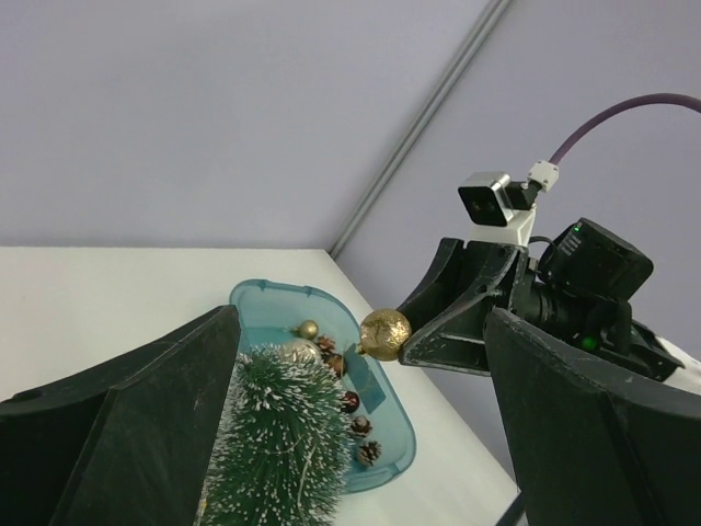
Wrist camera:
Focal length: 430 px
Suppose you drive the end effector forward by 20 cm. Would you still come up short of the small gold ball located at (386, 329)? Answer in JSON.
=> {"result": false}
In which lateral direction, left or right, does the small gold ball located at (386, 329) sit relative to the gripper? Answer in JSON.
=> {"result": "right"}
